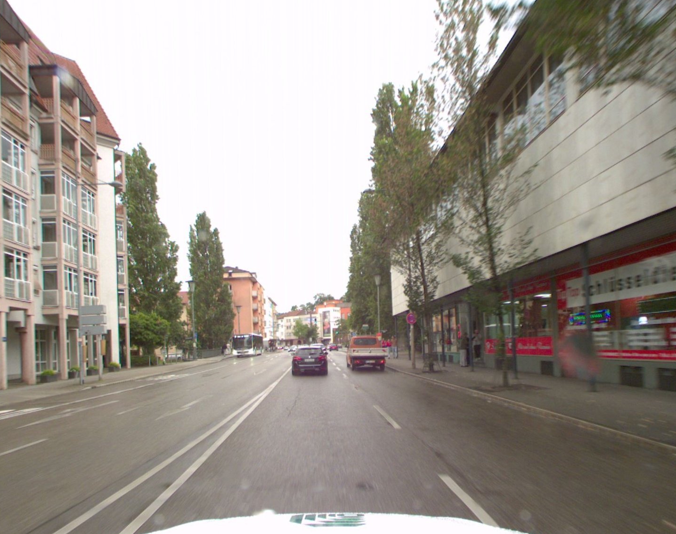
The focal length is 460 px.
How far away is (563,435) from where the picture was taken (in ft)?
23.4

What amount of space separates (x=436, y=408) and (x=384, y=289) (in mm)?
45940

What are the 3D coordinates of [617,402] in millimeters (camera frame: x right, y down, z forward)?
(5910, 2868, 9589)

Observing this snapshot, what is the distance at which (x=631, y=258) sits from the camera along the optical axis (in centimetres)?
1264

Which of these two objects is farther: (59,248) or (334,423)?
(59,248)

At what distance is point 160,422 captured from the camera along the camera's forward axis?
9.34 m

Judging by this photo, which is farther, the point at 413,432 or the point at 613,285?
the point at 613,285

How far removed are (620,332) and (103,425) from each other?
14235 mm

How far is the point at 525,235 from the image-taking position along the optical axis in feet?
44.3

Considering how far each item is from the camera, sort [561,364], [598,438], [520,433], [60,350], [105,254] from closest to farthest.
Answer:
[598,438] < [520,433] < [561,364] < [60,350] < [105,254]

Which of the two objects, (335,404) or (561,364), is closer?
(335,404)

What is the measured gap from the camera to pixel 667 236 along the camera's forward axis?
37.6 ft

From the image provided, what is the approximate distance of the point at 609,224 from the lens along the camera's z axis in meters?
10.9

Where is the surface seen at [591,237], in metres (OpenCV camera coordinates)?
(6.10, -0.64, 11.57)

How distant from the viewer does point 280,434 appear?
7591 millimetres

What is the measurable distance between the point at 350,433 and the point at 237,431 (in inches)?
80.4

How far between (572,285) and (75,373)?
86.8ft

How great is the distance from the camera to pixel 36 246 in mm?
26083

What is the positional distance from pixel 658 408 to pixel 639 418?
135 cm

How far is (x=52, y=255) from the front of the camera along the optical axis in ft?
86.3

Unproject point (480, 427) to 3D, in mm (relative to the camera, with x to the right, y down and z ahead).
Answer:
(2537, 2838, 7943)

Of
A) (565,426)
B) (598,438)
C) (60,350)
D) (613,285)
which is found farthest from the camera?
(60,350)

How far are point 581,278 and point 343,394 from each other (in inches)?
325
